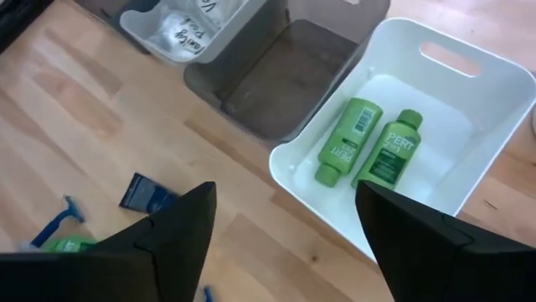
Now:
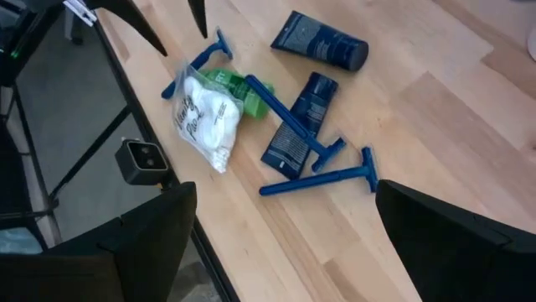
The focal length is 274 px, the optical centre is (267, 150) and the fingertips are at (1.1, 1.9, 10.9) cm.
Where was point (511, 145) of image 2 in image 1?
[300, 259]
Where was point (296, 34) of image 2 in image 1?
[138, 195]
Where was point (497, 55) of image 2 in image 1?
[277, 195]
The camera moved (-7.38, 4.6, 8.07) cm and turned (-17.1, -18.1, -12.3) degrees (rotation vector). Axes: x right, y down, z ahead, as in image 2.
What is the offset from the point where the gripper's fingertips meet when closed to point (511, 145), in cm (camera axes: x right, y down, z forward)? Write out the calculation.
Same point in image 1: (300, 259)
Lens distortion: small
Corrected for the turn = (300, 259) rotated by (17.1, 18.1, 12.3) degrees = (372, 191)
Shift in x = 372 − 511 = -139 px
Pixels from centre = 372 − 267 = 105 px
Depth = (focal length × move right − pixels from centre × move ahead) ÷ shift = (274 × (-7.38) − 105 × 8.07) ÷ (-139) = (-2022.12 − 847.35) ÷ (-139) = -2869.47 ÷ (-139) = 20.6 cm
Right of the camera ≈ 18.6 cm
Down from the camera ≈ -0.4 cm
Offset = (right, down, depth) − fingertips = (18.6, -0.4, 20.6) − (1.1, 1.9, 10.9) = (17.5, -2.3, 9.7) cm
Between the fingers? no
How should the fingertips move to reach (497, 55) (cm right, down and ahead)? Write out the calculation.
Same point in image 1: (277, 195)
Lens distortion: small
Corrected for the turn = (277, 195) rotated by (17.1, 18.1, 12.3) degrees = (366, 124)
Shift in x = 366 − 497 = -131 px
Pixels from centre = 366 − 267 = 99 px
Depth = (focal length × move right − pixels from centre × move ahead) ÷ shift = (274 × (-7.38) − 99 × 8.07) ÷ (-131) = (-2022.12 − 798.93) ÷ (-131) = -2821.05 ÷ (-131) = 21.5 cm
Right of the camera ≈ 18.3 cm
Down from the camera ≈ -7.5 cm
Offset = (right, down, depth) − fingertips = (18.3, -7.5, 21.5) − (1.1, 1.9, 10.9) = (17.2, -9.4, 10.6) cm
Between the fingers? no
